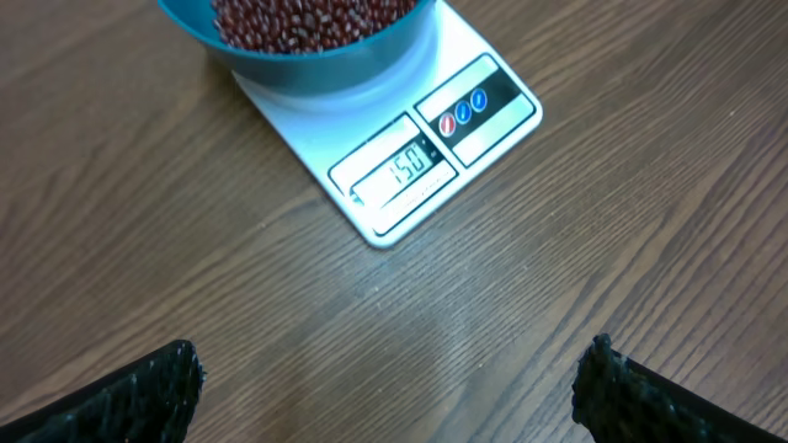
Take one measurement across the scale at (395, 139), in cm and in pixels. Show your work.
Physical size ≈ 15.2 cm
Edge pixels: (307, 166), (473, 29)
Size in pixels = √((473 - 307)² + (166 - 29)²) = 215 px
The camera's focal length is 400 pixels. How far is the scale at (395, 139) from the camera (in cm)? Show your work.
Distance = focal length · physical size / size in pixels = 400 · 15.2 / 215 = 28.3 cm
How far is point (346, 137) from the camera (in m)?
0.26
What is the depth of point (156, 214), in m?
0.27
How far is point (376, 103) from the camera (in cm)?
26.4
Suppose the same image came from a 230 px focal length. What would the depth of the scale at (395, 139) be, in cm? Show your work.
Distance = focal length · physical size / size in pixels = 230 · 15.2 / 215 = 16.3 cm
